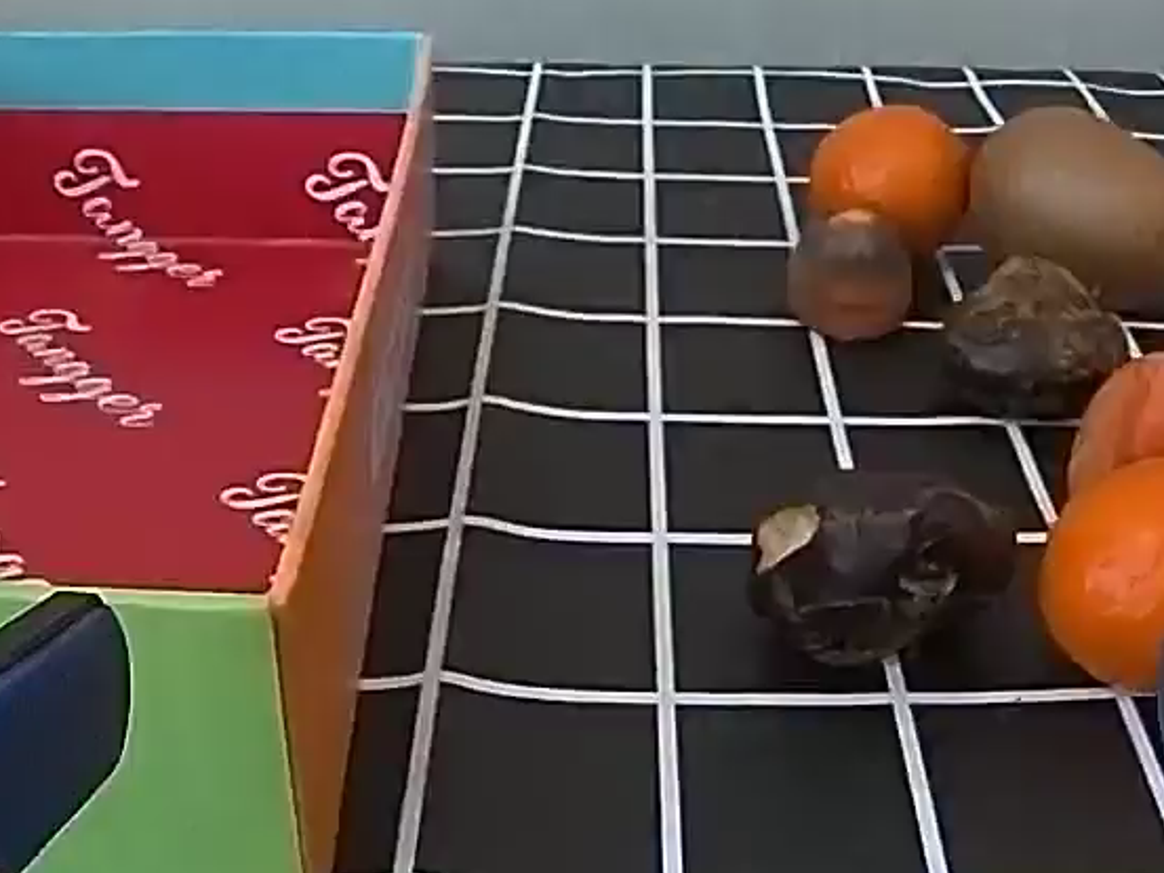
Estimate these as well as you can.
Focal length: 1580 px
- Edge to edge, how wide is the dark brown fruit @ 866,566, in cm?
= 4.0
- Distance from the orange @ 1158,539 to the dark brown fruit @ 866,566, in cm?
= 4.8
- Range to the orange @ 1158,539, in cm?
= 24.2
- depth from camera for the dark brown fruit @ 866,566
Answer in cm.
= 24.6
